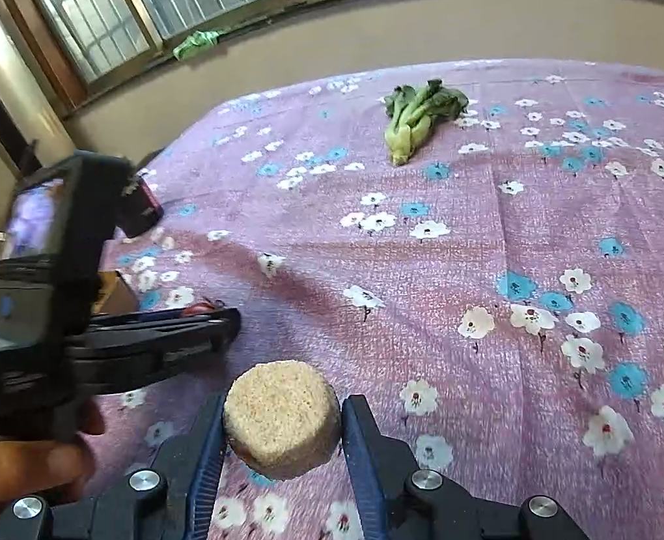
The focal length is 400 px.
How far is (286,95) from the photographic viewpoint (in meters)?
0.65

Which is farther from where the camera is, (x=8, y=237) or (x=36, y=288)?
(x=8, y=237)

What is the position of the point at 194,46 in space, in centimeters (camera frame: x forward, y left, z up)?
(126.3, 48.0, 84.4)

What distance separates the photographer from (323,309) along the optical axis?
248mm

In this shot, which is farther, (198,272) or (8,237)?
(198,272)

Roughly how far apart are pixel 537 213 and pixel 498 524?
249mm

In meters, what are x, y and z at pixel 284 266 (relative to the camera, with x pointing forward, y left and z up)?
(0.276, 0.032, 0.002)

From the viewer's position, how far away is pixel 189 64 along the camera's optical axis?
4.505ft

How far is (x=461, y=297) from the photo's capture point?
0.730 feet

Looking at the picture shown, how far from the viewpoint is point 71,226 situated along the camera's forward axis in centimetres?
13.1

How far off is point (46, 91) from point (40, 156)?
1.397 feet

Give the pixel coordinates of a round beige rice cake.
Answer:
[282,426]

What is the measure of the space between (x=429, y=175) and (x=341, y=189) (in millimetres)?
81

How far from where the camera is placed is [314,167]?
1.354 ft

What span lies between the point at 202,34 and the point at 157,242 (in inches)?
48.76

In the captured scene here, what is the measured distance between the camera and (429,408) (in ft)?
0.61

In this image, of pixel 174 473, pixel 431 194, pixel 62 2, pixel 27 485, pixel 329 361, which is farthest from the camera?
pixel 62 2

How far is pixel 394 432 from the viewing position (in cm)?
18.3
